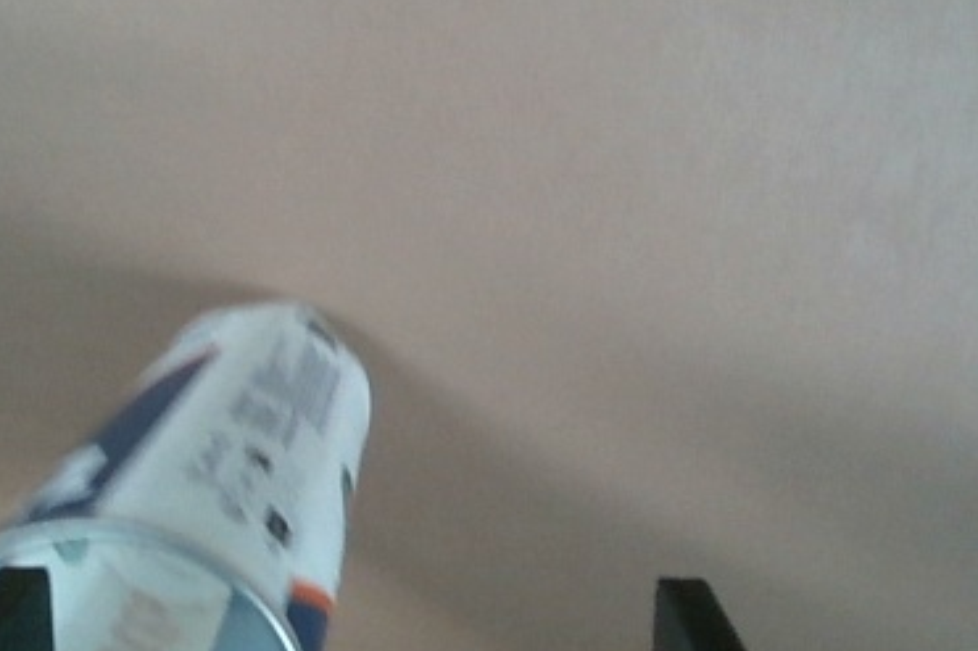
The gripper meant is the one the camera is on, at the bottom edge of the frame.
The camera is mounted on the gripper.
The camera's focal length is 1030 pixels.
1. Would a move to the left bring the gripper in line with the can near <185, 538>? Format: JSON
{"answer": true}
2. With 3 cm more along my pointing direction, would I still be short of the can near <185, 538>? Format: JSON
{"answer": false}
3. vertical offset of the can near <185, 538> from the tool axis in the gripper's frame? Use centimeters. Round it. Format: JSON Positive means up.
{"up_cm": 1}
